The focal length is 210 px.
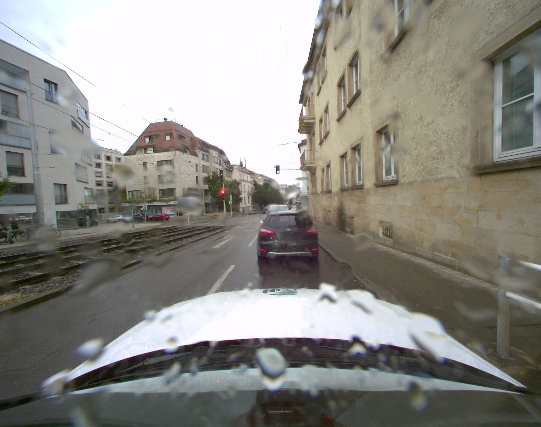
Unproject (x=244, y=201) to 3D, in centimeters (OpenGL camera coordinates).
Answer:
(-934, 420, -7645)

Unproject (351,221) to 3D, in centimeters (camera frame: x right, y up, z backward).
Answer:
(400, -37, -1045)

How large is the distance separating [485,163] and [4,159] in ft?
112

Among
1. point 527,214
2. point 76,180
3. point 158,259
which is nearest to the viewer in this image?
point 527,214

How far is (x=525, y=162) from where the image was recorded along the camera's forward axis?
9.10ft

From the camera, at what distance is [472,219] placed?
375 cm

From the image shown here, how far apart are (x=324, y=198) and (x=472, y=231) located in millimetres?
12551

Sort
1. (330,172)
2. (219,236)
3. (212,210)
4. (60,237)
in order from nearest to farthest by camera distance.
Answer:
(219,236), (330,172), (60,237), (212,210)

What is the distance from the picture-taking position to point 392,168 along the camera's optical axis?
6676 millimetres

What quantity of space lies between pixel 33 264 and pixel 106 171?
78903mm

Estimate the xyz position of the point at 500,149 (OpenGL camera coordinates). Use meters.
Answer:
(3.93, 1.08, -3.50)

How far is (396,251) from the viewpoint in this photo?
598 centimetres

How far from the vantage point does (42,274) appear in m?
6.33

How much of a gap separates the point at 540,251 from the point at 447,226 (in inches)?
61.6

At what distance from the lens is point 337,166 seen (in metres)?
12.1

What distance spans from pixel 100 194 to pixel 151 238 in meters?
69.9

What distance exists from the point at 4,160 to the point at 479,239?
34223 millimetres

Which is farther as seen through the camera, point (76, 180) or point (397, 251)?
point (76, 180)

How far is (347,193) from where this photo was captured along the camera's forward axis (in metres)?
10.6

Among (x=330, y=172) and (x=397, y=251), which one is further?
(x=330, y=172)

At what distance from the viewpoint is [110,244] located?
1172 cm

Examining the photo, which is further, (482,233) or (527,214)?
(482,233)

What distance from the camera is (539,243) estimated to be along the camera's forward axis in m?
2.78
